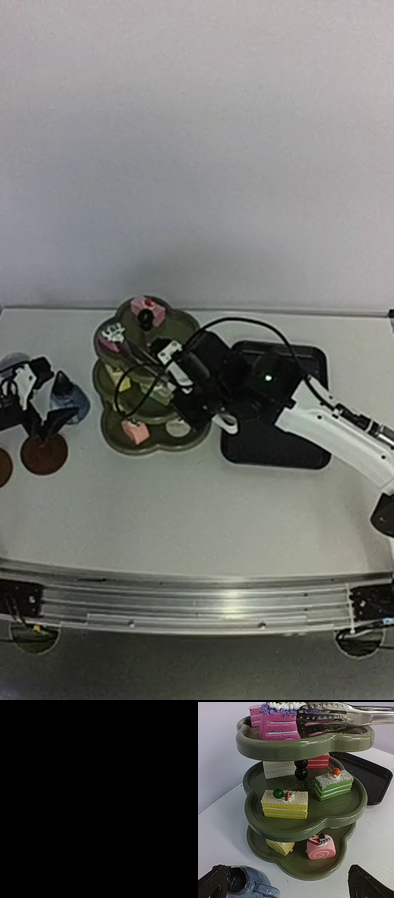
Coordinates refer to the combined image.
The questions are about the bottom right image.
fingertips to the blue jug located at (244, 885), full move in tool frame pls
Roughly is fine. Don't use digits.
left: seventy-one millimetres / down: one hundred nineteen millimetres / forward: fifty-eight millimetres

